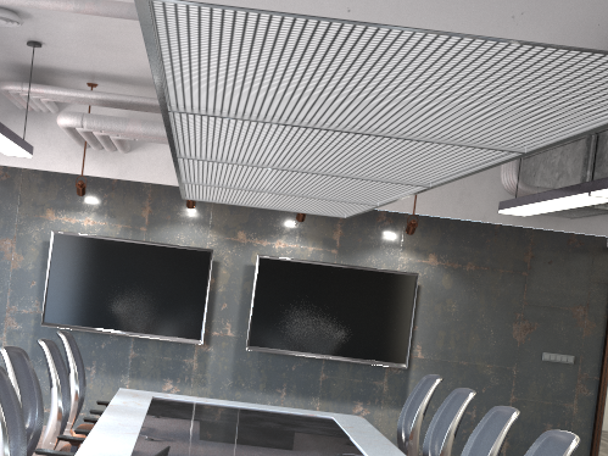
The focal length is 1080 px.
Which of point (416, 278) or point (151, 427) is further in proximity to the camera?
point (416, 278)

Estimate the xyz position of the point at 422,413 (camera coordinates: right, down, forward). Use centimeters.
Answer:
(85, 134, 781)

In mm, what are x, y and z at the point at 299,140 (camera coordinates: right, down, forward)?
(-24, -361, 4568)

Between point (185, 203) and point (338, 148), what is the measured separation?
20.6 ft

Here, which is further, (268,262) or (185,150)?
(268,262)

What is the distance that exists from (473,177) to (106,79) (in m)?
3.79

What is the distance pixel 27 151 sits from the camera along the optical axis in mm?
8142

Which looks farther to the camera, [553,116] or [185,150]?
[185,150]

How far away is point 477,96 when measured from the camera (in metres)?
3.19

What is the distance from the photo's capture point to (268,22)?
254 centimetres

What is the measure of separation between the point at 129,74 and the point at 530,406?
518 centimetres

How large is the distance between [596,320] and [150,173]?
4710mm

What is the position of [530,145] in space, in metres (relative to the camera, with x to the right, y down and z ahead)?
(0.81, -0.29, 4.02)

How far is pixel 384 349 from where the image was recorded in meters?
10.8

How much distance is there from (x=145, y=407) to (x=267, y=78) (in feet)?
14.7

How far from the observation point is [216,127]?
4424mm

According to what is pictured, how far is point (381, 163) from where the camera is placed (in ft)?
16.6

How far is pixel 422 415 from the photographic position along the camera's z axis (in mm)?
7809

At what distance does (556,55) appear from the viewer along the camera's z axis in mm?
2584

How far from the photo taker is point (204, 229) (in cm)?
1080

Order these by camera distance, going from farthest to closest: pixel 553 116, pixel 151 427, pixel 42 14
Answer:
pixel 42 14, pixel 151 427, pixel 553 116

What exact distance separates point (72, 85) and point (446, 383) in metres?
4.73

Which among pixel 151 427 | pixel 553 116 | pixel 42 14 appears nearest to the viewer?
pixel 553 116
